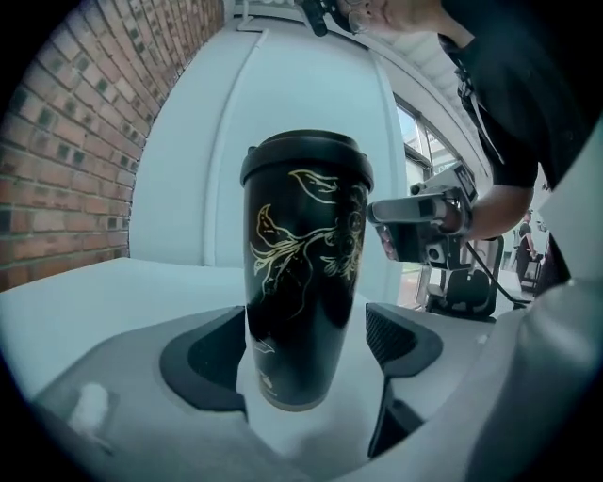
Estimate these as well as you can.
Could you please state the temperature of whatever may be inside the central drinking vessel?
The temperature of any contents cannot be determined from this photograph.
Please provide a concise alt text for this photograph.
A fisheye view from a gripper shows a black tumbler with gold floral decoration on a white surface, with a brick wall to the left and a person to the right.
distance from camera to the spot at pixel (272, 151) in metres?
0.075 m.
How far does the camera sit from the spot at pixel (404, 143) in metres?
1.059 m.
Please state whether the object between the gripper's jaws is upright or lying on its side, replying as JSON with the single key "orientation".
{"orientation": "upright"}
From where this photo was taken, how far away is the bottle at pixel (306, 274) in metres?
0.072 m.
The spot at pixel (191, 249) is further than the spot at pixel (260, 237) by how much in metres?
0.387 m.
